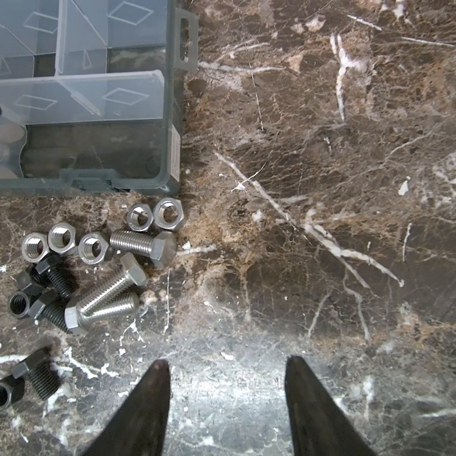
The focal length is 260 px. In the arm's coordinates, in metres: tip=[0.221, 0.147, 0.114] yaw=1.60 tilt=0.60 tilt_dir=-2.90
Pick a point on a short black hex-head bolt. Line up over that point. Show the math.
Short black hex-head bolt: pixel (32, 368)
Spot straight below the gripper: (246, 313)
Error right in the picture ≈ -0.161 m
Error up in the picture ≈ -0.037 m
Picture right, in the arm's axes = (cos(yaw), sin(yaw)) = (cos(1.60), sin(1.60)) = (-0.029, 1.000)
Picture up, in the arm's axes = (-sin(yaw), cos(yaw)) = (-1.000, -0.029)
Move = error right · picture right + error up · picture up = -0.161 · (-0.029, 1.000) + (-0.037) · (-1.000, -0.029) = (0.042, -0.160) m
Target = tip + move = (0.221, 0.147) + (0.042, -0.160) = (0.263, -0.013) m
Length of the move = √(0.042² + (-0.160)²) = 0.165 m
Lined up to begin with (within 0.02 m)? 0.165 ≥ 0.02, so no
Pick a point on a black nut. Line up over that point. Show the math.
Black nut: pixel (32, 284)
Spot straight below the gripper: (246, 313)
Error right in the picture ≈ -0.163 m
Error up in the picture ≈ 0.022 m
Picture right, in the arm's axes = (cos(yaw), sin(yaw)) = (cos(1.60), sin(1.60)) = (-0.029, 1.000)
Picture up, in the arm's axes = (-sin(yaw), cos(yaw)) = (-1.000, -0.029)
Move = error right · picture right + error up · picture up = -0.163 · (-0.029, 1.000) + 0.022 · (-1.000, -0.029) = (-0.017, -0.164) m
Target = tip + move = (0.221, 0.147) + (-0.017, -0.164) = (0.204, -0.017) m
Length of the move = √((-0.017)² + (-0.164)²) = 0.165 m
Lined up to begin with (within 0.02 m)? 0.165 ≥ 0.02, so no
